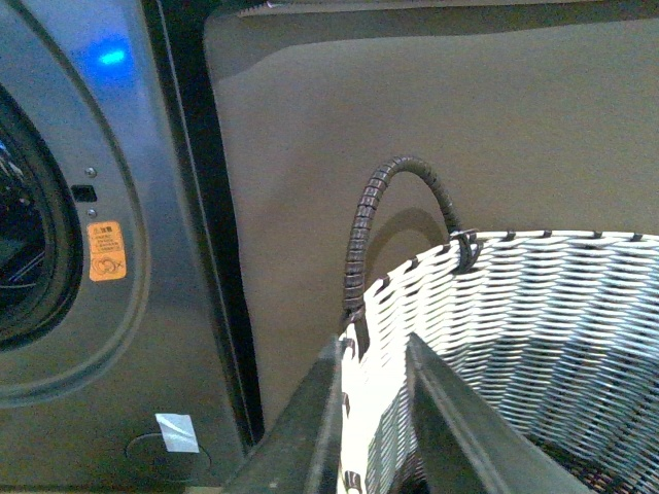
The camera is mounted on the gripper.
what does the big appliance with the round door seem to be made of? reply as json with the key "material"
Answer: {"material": "metal"}
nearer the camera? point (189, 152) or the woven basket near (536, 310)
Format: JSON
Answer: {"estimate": "point (189, 152)"}
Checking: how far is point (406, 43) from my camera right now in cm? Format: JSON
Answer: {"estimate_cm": 29.4}
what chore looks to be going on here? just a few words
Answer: doing laundry
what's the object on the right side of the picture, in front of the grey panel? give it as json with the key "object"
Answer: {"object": "white woven basket"}
